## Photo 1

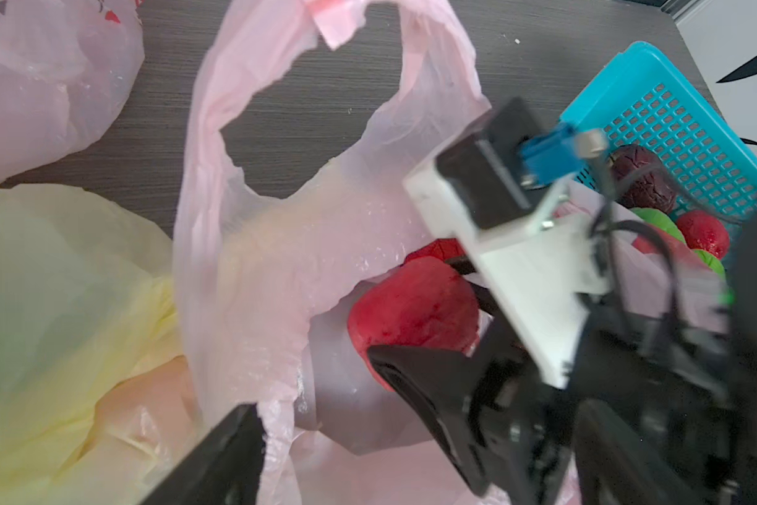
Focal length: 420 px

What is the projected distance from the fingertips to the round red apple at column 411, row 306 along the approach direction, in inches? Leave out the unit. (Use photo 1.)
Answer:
4.3
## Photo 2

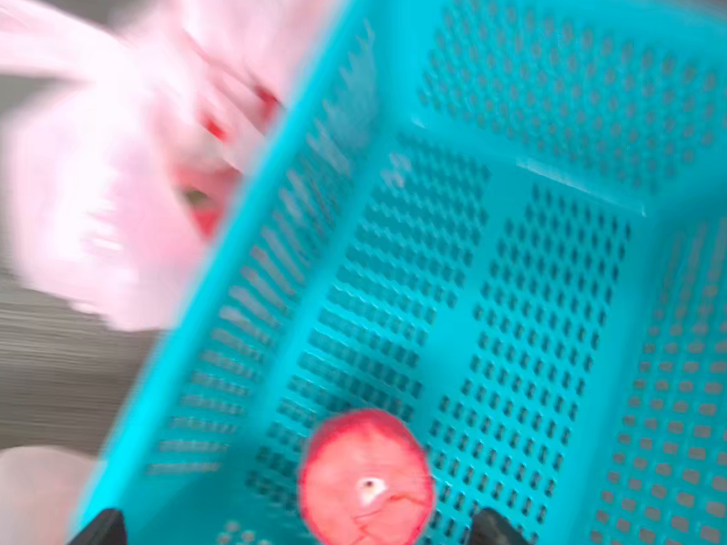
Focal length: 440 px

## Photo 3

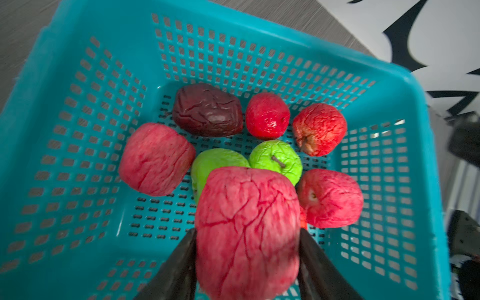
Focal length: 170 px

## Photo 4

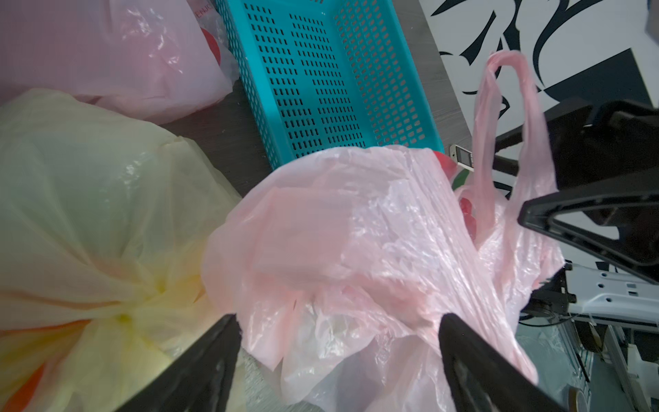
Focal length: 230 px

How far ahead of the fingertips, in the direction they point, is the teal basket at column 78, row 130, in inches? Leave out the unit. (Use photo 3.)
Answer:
2.6
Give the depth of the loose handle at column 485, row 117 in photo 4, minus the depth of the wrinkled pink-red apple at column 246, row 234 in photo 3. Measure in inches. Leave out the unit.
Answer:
4.0
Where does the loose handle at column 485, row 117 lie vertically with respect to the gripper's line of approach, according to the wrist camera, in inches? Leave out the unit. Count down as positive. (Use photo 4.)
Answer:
-2.4
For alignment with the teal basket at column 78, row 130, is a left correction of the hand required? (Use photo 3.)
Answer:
yep
